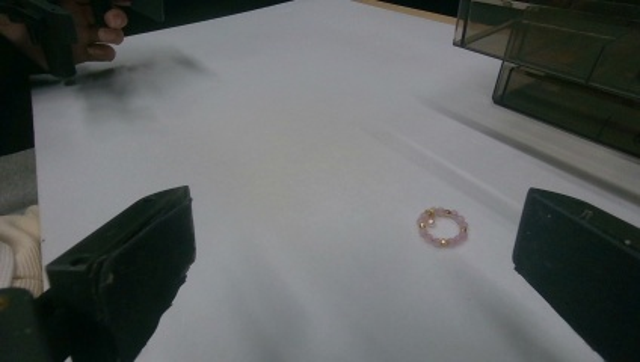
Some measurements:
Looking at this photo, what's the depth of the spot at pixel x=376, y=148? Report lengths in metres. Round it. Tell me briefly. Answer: The depth is 0.24 metres.
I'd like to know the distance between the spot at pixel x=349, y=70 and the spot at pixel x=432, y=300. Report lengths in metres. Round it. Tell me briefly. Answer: Around 0.27 metres.
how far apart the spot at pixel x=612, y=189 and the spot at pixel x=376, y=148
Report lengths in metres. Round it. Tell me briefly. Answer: That's roughly 0.14 metres.
